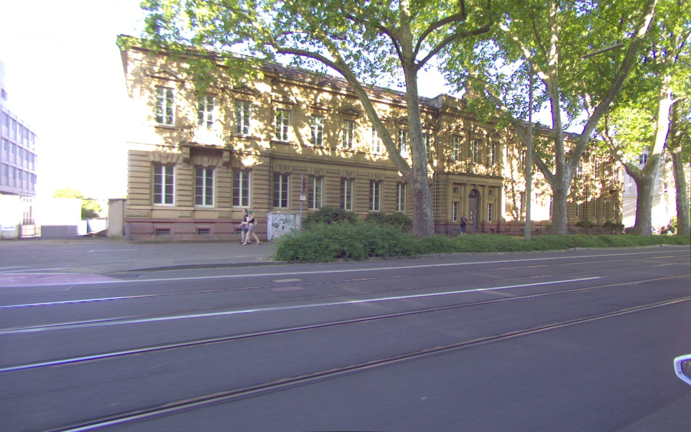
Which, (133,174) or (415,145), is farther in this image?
(133,174)

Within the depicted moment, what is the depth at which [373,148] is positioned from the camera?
27462 millimetres

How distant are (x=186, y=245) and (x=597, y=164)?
45759 millimetres

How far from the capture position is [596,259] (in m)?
13.7

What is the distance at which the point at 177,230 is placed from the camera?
20.2 metres

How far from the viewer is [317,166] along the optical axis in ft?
81.0

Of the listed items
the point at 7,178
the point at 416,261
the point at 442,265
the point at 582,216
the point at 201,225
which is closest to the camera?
the point at 442,265

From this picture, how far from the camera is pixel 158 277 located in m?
8.33

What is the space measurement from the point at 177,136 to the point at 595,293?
2047 centimetres

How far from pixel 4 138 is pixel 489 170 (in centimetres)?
8819

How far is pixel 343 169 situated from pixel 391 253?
13.0 meters

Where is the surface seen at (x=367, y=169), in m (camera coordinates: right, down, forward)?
(1.52, -3.63, 26.92)

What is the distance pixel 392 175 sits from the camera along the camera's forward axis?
28.0 meters

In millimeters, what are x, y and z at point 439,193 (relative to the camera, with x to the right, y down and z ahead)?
(7681, -2007, 29650)

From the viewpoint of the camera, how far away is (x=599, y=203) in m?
42.2

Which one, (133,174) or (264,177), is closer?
(133,174)

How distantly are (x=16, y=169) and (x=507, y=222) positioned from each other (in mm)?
95293

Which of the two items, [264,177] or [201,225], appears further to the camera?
[264,177]

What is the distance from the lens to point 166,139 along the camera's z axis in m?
19.9

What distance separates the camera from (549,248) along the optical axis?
18348 mm

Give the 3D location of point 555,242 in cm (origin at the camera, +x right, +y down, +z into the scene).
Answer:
(1136, 123, 1938)

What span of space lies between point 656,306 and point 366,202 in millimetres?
21233

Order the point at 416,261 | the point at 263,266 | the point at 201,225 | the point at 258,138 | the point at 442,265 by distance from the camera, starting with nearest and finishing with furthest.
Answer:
the point at 263,266, the point at 442,265, the point at 416,261, the point at 201,225, the point at 258,138
